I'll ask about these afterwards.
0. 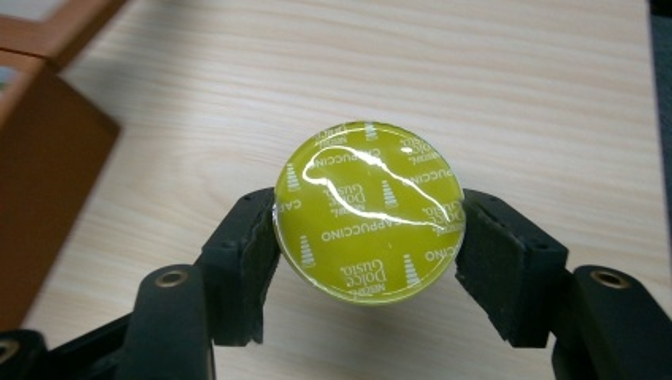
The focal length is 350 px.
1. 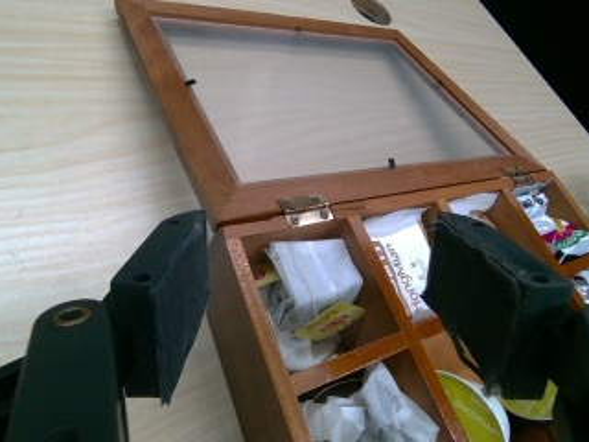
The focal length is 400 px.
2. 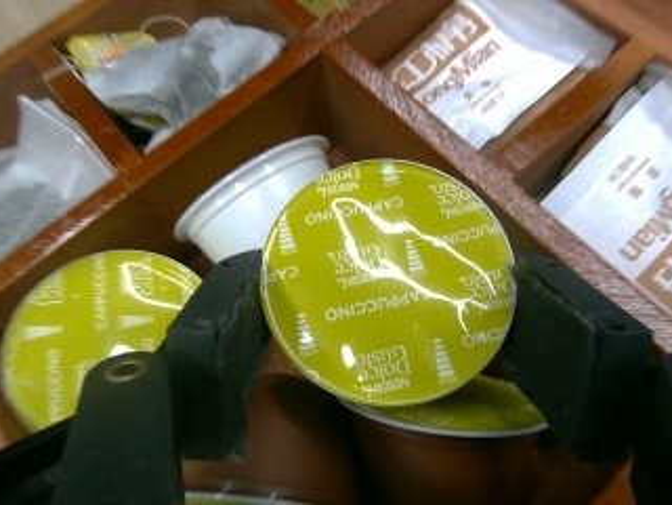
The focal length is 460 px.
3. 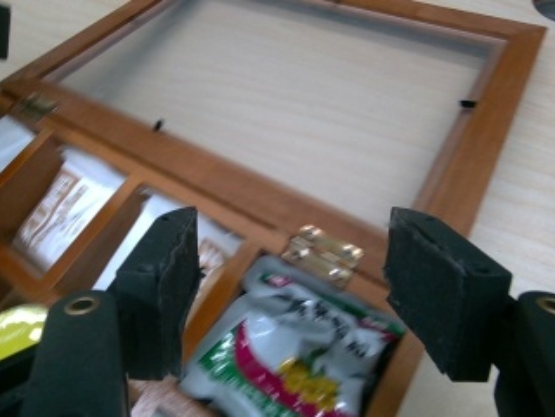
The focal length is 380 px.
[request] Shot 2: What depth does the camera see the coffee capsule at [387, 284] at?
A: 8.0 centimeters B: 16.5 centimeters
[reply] A
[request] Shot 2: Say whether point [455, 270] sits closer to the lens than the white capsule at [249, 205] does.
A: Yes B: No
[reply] A
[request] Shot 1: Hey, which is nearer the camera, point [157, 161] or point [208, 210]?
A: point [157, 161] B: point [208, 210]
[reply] B
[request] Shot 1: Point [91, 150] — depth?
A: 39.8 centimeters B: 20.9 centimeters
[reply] B
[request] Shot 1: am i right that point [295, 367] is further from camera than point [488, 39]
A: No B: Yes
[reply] A
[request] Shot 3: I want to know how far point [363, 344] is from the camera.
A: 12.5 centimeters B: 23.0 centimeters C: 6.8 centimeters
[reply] A
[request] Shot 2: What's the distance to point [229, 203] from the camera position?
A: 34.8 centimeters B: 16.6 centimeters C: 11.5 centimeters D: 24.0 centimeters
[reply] C
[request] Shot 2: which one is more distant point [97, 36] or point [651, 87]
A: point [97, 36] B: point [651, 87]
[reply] A
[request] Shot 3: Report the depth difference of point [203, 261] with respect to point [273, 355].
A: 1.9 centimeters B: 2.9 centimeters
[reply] B
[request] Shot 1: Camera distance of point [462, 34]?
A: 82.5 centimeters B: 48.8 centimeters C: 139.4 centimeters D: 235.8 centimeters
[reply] B
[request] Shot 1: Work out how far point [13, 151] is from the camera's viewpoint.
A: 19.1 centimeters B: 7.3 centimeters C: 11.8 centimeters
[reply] A
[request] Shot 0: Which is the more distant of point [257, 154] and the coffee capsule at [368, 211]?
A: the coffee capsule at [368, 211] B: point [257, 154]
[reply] B
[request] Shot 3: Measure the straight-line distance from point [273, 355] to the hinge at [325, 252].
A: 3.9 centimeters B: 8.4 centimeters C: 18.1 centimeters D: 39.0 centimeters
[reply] A
